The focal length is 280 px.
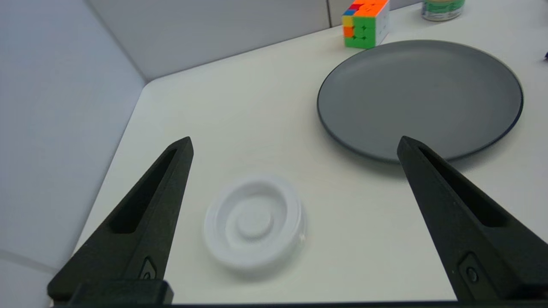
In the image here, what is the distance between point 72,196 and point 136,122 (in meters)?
0.18

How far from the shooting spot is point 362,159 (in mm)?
322

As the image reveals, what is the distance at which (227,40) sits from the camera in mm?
544

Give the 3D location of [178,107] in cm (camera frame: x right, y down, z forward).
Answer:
(-18.0, -9.1, 49.8)

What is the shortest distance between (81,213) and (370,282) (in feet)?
1.25

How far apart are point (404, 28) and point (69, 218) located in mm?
584

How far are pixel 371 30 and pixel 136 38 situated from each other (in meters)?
0.43

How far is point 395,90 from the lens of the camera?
36.9cm

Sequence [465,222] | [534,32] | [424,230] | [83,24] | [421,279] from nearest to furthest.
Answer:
[465,222] → [421,279] → [424,230] → [534,32] → [83,24]

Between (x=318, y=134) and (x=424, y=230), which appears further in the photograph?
(x=318, y=134)

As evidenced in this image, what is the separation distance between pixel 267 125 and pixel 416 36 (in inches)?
11.22

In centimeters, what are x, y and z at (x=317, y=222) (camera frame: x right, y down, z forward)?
(4.0, 6.7, 28.8)

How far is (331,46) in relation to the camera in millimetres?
490

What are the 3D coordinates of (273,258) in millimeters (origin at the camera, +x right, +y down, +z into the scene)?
(-4, 90, 248)

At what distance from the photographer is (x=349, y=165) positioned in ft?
1.05

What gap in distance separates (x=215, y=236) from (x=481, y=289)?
236 millimetres

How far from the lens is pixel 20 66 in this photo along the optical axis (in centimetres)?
34.1

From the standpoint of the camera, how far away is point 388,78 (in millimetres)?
385

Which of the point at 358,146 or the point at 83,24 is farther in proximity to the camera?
the point at 83,24

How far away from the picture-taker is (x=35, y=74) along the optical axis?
35.6 cm

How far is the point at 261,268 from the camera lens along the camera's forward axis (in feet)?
0.83

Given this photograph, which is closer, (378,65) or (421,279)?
(421,279)

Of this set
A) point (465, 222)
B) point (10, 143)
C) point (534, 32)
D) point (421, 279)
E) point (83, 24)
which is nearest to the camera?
point (465, 222)
